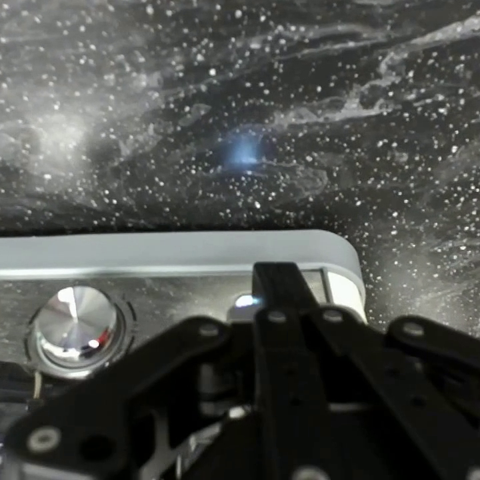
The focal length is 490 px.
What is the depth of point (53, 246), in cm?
19.7
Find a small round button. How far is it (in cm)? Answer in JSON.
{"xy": [79, 322], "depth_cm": 17.3}
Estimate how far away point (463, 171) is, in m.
0.185
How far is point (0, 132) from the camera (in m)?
0.173
